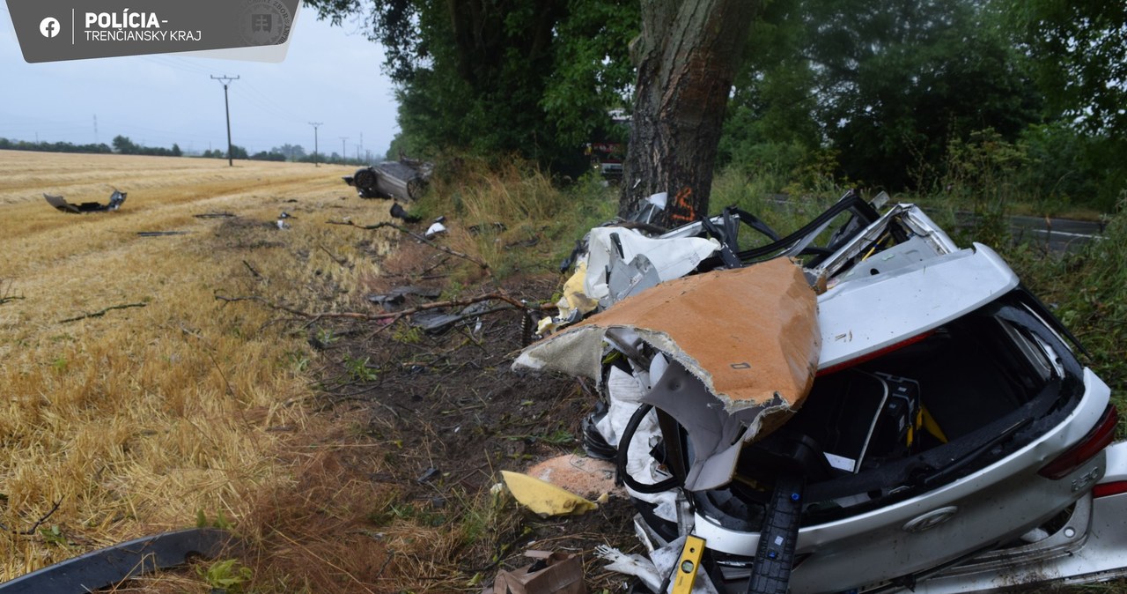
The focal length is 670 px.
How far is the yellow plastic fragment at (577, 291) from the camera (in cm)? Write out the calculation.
Endpoints: (582, 260), (583, 315)
Actual span ≈ 32.2 cm
Apparent span = √((583 - 582)² + (315 - 260)²) = 55 px
Distance = focal length × actual span / apparent span = 670 × 32.2 / 55 = 392.3 cm
